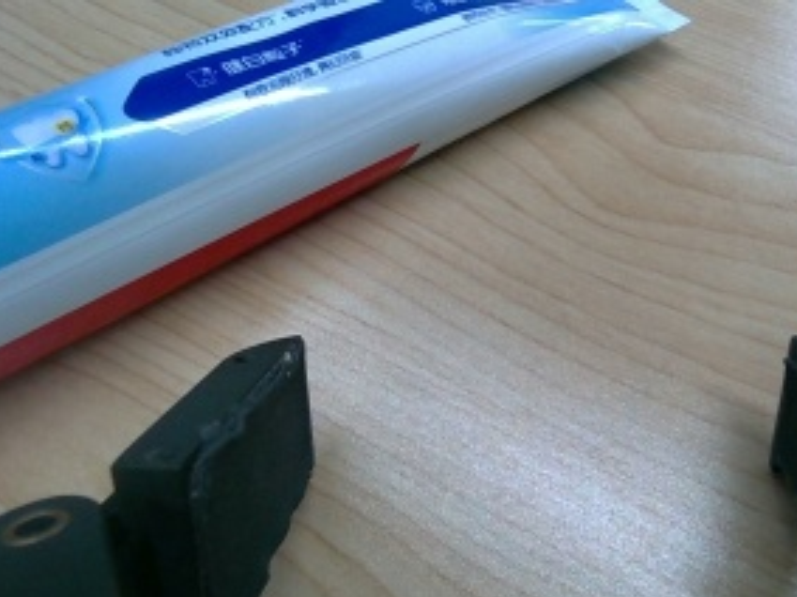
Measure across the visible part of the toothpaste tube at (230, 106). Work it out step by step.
Real size ≈ 3.7 cm
Edge pixels: (196, 38), (289, 225)
Size in the image = √((289 − 196)² + (225 − 38)²) = 209 px
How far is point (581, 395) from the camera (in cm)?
11.1
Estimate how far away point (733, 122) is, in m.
0.143
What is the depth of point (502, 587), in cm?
9.5
